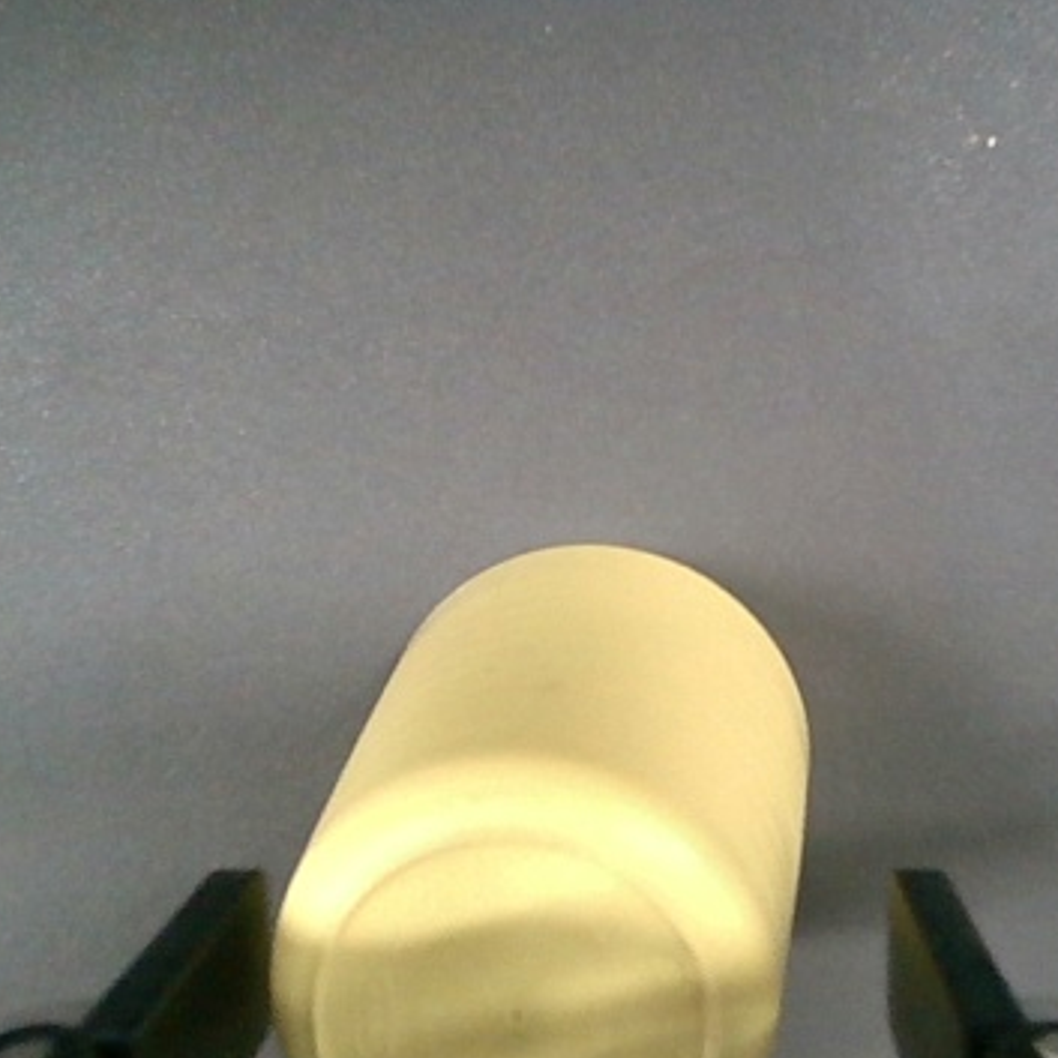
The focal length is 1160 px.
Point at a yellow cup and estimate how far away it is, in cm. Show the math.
Position in the image: (526, 969)
Edge pixels: (309, 847), (788, 927)
Size in the image = √((788 - 309)² + (927 - 847)²) = 486 px
Real size ≈ 5.5 cm
Depth = focal length · real size / size in the image = 1160 · 5.5 / 486 = 13.1 cm
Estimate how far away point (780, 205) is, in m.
0.195
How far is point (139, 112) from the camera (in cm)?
19.5
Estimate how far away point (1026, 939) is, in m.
0.211
